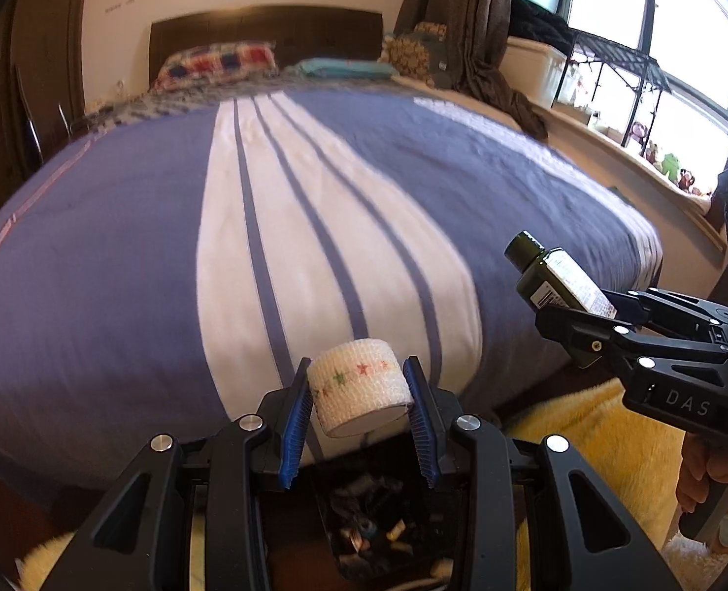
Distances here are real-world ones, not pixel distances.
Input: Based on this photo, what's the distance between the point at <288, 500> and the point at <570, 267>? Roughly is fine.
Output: 59 centimeters
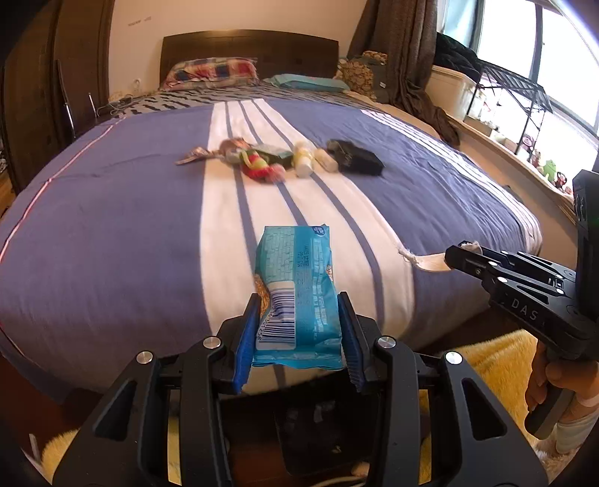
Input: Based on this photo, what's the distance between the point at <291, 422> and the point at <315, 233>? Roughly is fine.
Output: 55 centimeters
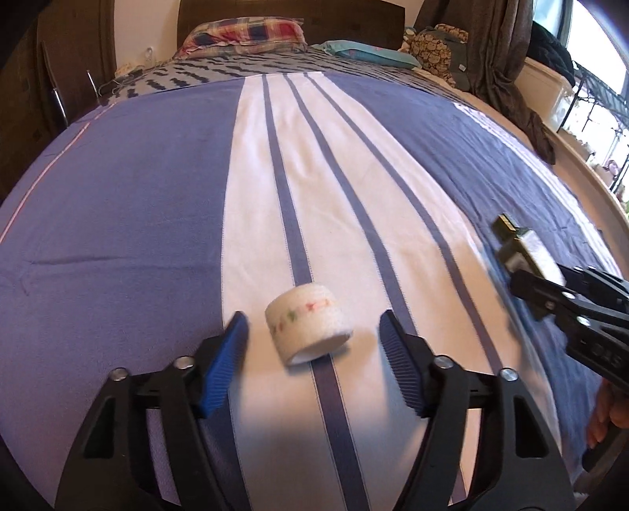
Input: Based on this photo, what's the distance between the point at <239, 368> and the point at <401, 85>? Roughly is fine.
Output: 77 centimeters
